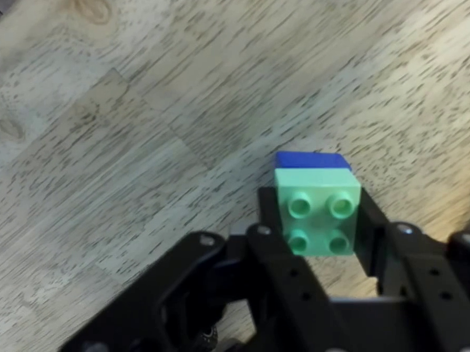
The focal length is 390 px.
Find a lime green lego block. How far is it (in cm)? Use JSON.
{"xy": [318, 210], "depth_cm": 15.1}
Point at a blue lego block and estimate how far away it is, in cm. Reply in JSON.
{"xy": [310, 159], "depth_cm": 17.1}
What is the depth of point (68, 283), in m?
0.205
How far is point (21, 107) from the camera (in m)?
0.168
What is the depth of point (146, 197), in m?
0.187
